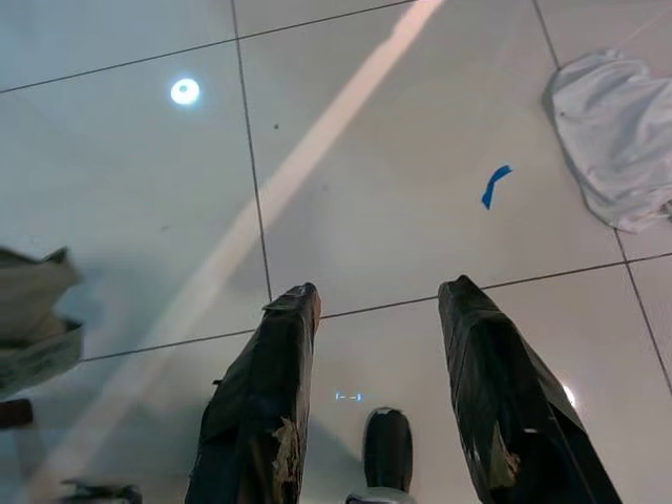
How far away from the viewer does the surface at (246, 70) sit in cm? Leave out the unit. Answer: 81.7
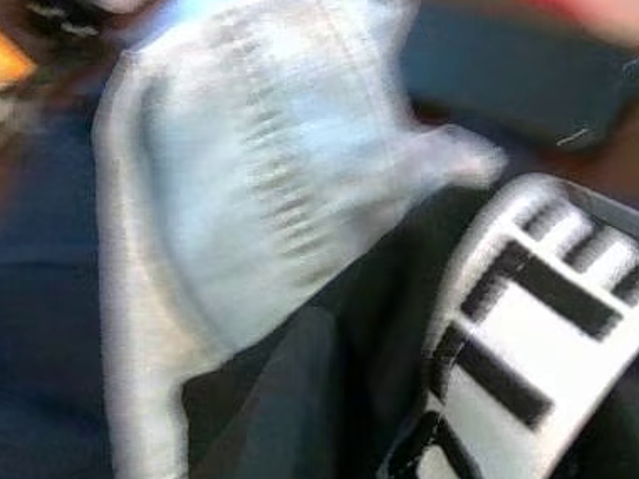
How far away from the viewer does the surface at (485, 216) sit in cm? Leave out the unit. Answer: 10.0
